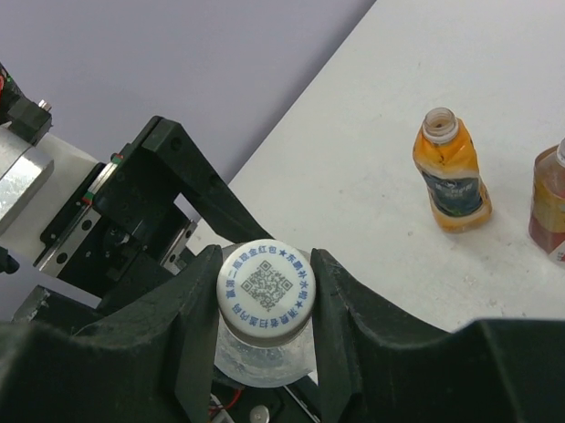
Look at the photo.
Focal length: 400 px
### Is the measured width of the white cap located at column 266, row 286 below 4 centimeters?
yes

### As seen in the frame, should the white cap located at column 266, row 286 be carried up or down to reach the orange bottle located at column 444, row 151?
up

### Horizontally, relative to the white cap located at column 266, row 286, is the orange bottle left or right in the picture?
right

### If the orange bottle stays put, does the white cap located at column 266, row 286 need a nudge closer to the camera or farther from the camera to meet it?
farther

